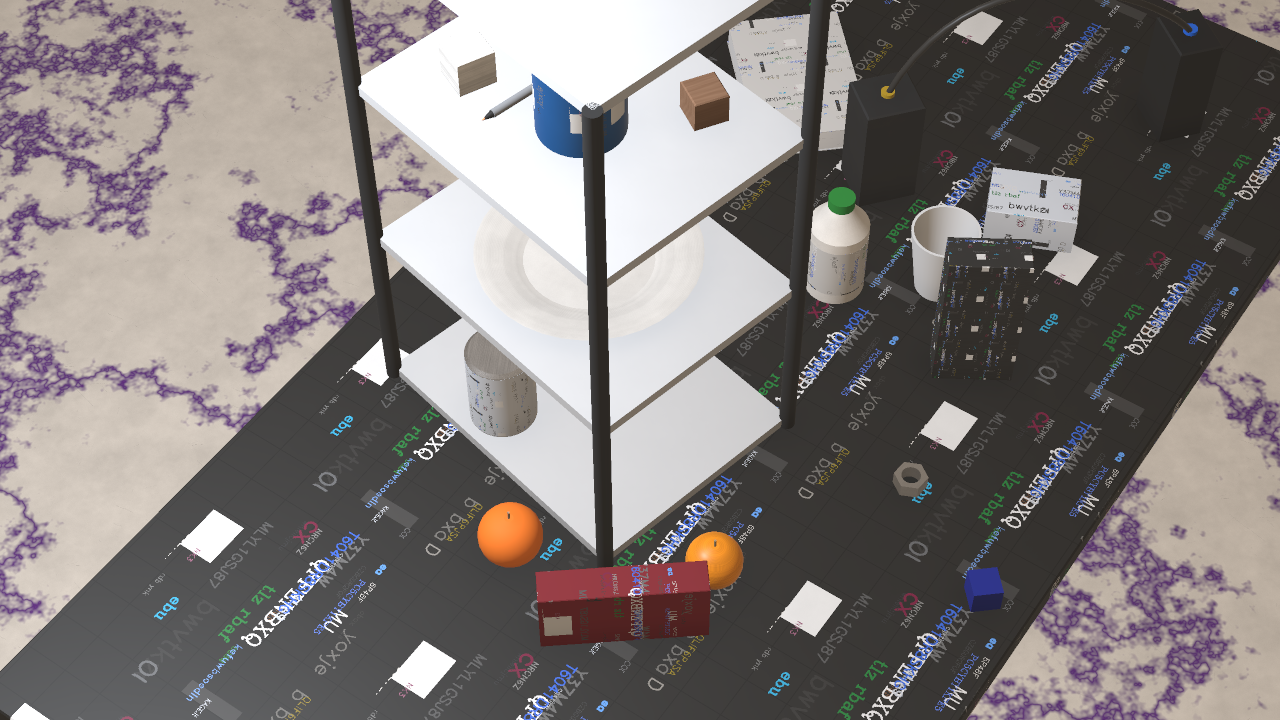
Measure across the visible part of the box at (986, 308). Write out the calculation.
True span ≈ 9.6 cm
Edges: (937, 301), (1024, 315)
Span in the image = √((1024 - 937)² + (315 - 301)²) = 88 px
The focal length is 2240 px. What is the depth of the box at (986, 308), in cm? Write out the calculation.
Distance = focal length × true span / span in the image = 2240 × 9.6 / 88 = 244.4 cm
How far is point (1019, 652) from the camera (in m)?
3.127
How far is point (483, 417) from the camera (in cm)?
240.7
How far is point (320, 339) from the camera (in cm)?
347.6
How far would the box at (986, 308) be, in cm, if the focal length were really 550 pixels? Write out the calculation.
Distance = focal length × true span / span in the image = 550 × 9.6 / 88 = 60.0 cm
